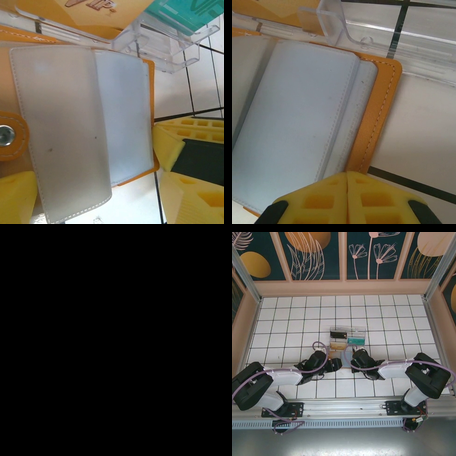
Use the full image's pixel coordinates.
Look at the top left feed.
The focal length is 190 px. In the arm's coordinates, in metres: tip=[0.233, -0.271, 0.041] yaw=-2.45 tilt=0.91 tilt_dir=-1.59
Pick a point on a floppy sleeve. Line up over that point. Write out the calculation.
Floppy sleeve: at (64, 130)
Where the gripper would land: (76, 175)
Offset right in the image ≈ -0.010 m
Offset up in the image ≈ 0.025 m
Image right, in the arm's axes = (cos(yaw), sin(yaw)) = (cos(-2.45), sin(-2.45)) = (-0.770, -0.638)
Image up, in the arm's axes = (-sin(yaw), cos(yaw)) = (0.638, -0.770)
Move = offset right * image right + offset up * image up = -0.010 * (-0.770, -0.638) + 0.025 * (0.638, -0.770) = (0.024, -0.013) m
Target = tip + move = (0.233, -0.271) + (0.024, -0.013) = (0.257, -0.284) m
Distance to move = sqrt(0.024^2 + (-0.013)^2) = 0.027 m
Lined up already (within 0.02 m)? 0.027 >= 0.02, so no
